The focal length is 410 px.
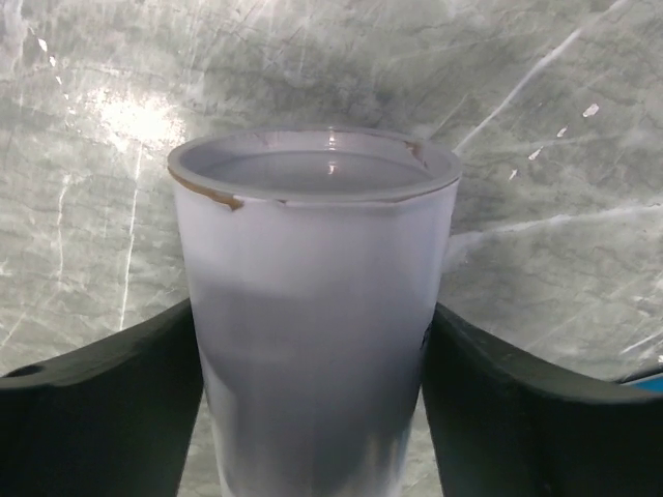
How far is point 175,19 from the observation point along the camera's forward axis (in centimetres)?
11.0

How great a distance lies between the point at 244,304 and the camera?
8.6 cm

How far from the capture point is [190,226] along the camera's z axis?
87 mm

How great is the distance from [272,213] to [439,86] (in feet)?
0.254

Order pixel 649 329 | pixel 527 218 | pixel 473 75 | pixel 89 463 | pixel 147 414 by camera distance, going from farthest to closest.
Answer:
1. pixel 649 329
2. pixel 527 218
3. pixel 473 75
4. pixel 147 414
5. pixel 89 463

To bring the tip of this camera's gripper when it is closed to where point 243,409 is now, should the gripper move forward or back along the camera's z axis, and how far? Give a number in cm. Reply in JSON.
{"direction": "back", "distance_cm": 4.8}

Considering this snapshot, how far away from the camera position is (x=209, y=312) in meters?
0.094

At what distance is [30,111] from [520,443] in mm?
150

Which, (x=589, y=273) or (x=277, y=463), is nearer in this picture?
(x=277, y=463)

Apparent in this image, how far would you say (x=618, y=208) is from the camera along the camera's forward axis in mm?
145

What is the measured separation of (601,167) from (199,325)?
0.454ft

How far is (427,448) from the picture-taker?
0.203 metres

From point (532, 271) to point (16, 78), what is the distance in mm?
182

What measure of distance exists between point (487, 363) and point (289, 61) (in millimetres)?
96

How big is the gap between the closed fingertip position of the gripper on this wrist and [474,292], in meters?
0.063

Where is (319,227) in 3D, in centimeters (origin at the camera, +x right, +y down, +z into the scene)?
(-0.2, -0.4, 7.6)

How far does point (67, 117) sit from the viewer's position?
0.120m

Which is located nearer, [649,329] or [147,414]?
[147,414]

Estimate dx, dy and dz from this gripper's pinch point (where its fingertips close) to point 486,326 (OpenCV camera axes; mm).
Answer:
(70, 14, 18)

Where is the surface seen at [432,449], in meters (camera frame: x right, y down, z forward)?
(0.052, 0.100, 0.203)

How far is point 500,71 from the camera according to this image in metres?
0.121

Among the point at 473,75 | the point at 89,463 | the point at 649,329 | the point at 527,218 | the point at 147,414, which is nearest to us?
the point at 89,463

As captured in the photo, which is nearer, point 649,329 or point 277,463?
point 277,463

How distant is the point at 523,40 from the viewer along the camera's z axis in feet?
0.384

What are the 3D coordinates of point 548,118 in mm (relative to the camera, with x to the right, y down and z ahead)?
(70, -42, 128)

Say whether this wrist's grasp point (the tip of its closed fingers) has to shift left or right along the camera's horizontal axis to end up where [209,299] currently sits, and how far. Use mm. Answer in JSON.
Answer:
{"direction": "left", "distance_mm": 21}

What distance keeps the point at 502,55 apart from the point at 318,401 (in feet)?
0.361
